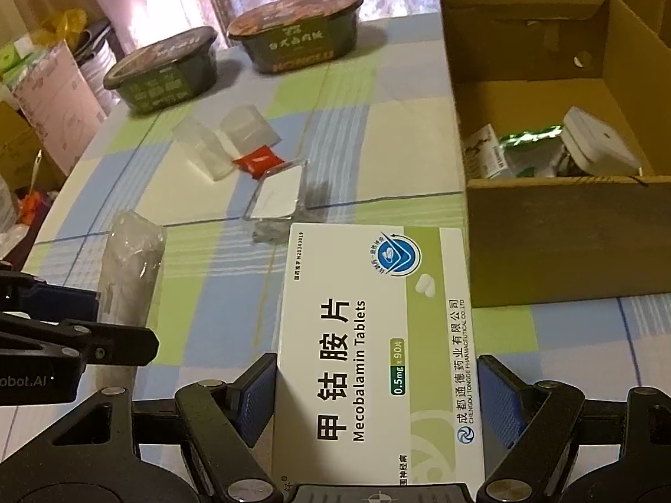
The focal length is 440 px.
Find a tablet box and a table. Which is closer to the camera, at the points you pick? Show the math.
Tablet box: pixel (375, 345), depth ≈ 13.5 cm
Table: pixel (380, 133), depth ≈ 49.0 cm
Comparison: 13.5 < 49.0
Closer to the camera: tablet box
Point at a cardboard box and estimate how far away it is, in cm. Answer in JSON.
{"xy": [605, 210], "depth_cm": 24.3}
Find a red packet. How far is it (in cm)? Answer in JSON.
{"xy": [259, 160], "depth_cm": 47.7}
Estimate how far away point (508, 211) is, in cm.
25.3
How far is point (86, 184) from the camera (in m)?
0.57
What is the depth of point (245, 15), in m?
0.60
